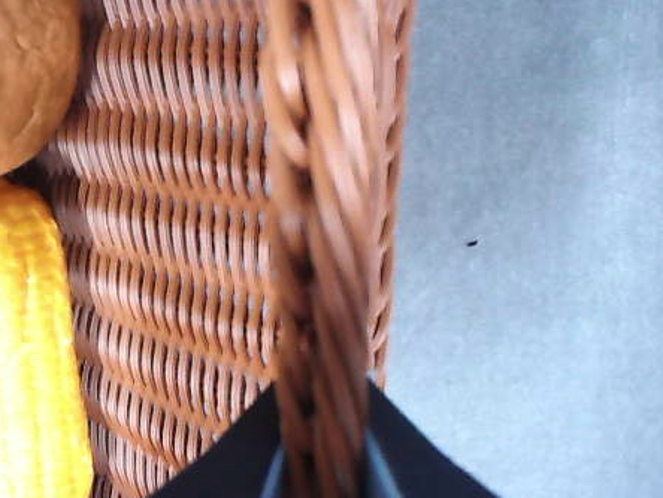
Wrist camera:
Question: depth of the spot at (635, 305)
Answer: The spot at (635, 305) has a depth from the camera of 31.8 cm.

Question: Work out how far the spot at (60, 443) is from the camera's viewpoint.
Answer: The spot at (60, 443) is at a depth of 21.0 cm.

Question: How far away does the spot at (544, 148) sit from the point where this was shot?
Answer: The camera sees the spot at (544, 148) at a depth of 31.6 cm.

Question: Given the spot at (471, 431) and the spot at (154, 118), return the one farther from the camera.
Answer: Measured from the camera, the farther of the spot at (471, 431) and the spot at (154, 118) is the spot at (471, 431).

Question: Camera-to-spot at (70, 78) range?
Answer: Looking through the camera, the spot at (70, 78) is about 18.7 cm away.

